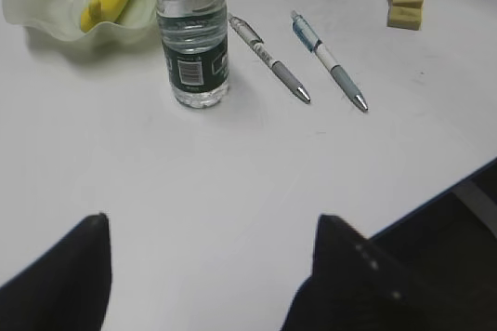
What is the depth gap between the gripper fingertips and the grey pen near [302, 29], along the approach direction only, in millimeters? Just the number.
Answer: 386
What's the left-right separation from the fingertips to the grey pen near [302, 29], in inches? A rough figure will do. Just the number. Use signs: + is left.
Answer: -4
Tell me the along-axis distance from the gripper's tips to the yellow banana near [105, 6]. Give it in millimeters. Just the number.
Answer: 396
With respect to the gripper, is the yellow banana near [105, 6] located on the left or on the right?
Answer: left
